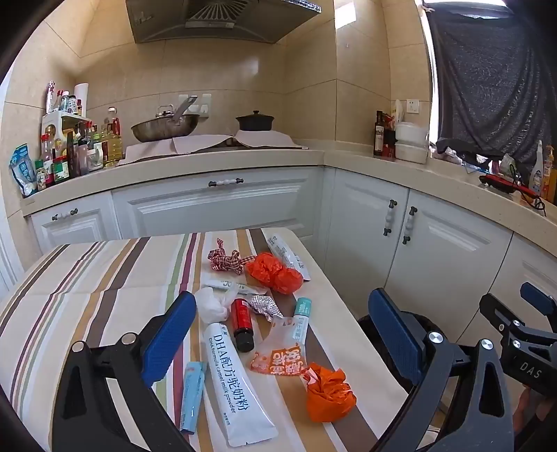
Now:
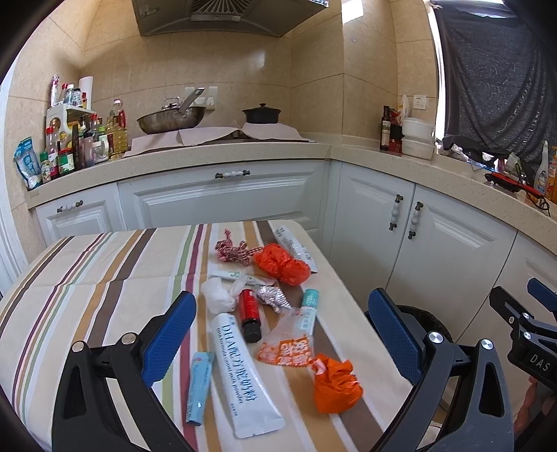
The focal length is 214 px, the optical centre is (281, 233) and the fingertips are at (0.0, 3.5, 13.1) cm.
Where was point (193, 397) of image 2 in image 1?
[186, 407]
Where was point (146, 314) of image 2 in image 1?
[142, 320]
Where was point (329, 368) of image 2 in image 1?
[322, 377]
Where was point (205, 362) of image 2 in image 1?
[198, 371]
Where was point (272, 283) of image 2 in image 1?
[265, 292]
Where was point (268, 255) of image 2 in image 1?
[260, 264]
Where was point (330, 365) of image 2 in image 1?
[322, 375]
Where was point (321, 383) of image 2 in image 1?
[313, 392]
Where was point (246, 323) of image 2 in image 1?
[238, 332]
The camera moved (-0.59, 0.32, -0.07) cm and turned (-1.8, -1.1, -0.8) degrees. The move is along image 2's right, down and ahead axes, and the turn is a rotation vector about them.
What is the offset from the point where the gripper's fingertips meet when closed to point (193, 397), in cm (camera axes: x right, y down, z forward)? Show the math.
In image 1: (186, 407)
Lens distortion: too large to triangulate
Depth by eye ≈ 13.7 cm
Right of the camera ≈ -7.9 cm
Down from the camera ≈ 14.7 cm
From the fingertips = (right, down, depth) - fingertips = (-7.9, 14.7, 13.7) - (0.0, 3.5, 13.1) = (-7.9, 11.2, 0.6) cm
Is that point where the fingertips would close? no
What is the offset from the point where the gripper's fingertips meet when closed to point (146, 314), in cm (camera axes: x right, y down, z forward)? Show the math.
In image 1: (142, 320)
Lens distortion: too large to triangulate
Depth by eye ≈ 23.2 cm
Right of the camera ≈ -18.3 cm
Down from the camera ≈ 11.0 cm
From the fingertips = (right, down, depth) - fingertips = (-18.3, 11.0, 23.2) - (0.0, 3.5, 13.1) = (-18.3, 7.5, 10.1) cm
Is that point where the fingertips would close? no
